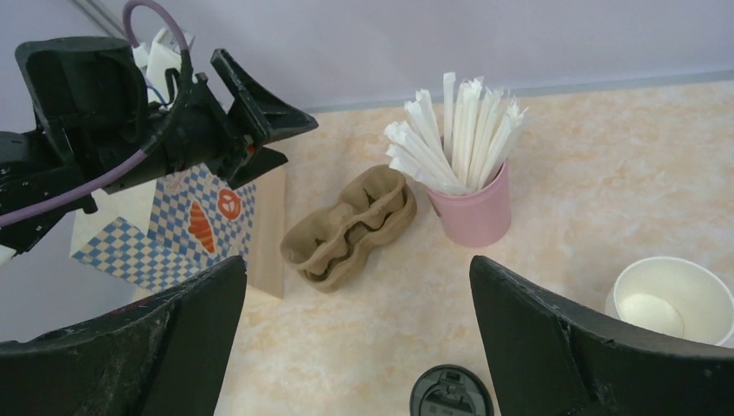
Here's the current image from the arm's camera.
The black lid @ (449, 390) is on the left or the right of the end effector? right
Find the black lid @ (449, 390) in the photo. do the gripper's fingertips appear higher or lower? higher
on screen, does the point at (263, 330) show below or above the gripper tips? below
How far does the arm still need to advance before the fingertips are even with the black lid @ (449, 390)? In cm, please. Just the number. 3.1
